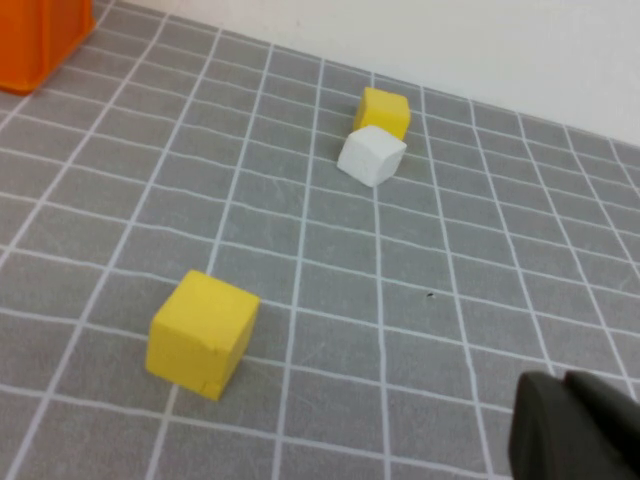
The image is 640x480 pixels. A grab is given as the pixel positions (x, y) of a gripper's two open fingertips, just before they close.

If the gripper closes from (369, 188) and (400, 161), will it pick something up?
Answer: Yes

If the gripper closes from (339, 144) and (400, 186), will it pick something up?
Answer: Yes

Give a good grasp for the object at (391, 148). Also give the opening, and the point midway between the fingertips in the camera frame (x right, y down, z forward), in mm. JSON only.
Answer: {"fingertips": [[339, 146], [399, 184]], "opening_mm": 55, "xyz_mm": [38, -66, 446]}

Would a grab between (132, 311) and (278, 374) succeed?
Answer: Yes

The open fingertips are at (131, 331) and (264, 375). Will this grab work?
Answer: Yes

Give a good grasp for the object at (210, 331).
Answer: [[143, 324], [258, 373]]

